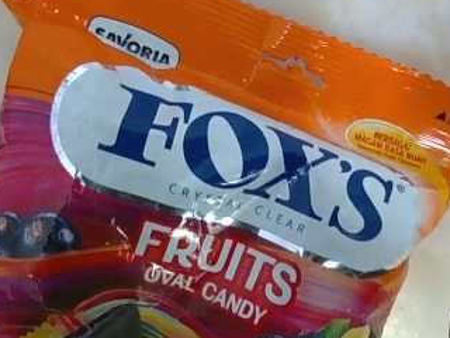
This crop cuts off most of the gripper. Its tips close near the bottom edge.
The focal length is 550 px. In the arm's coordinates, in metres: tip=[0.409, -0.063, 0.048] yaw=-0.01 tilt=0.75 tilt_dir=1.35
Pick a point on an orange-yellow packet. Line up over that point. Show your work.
Orange-yellow packet: pixel (208, 265)
Going straight down, the gripper lands at: (296, 322)
Offset right in the picture ~ -0.022 m
Offset up in the picture ~ 0.017 m
Picture right, in the arm's axes = (cos(yaw), sin(yaw)) = (cos(-0.01), sin(-0.01)) = (1.000, -0.010)
Picture up, in the arm's axes = (-sin(yaw), cos(yaw)) = (0.010, 1.000)
Move = offset right * picture right + offset up * picture up = -0.022 * (1.000, -0.010) + 0.017 * (0.010, 1.000) = (-0.022, 0.017) m
Target = tip + move = (0.409, -0.063) + (-0.022, 0.017) = (0.387, -0.046) m
Length of the move = sqrt((-0.022)**2 + 0.017**2) = 0.028 m
Lined up before moving (within 0.02 m)? 0.028 >= 0.02, so no
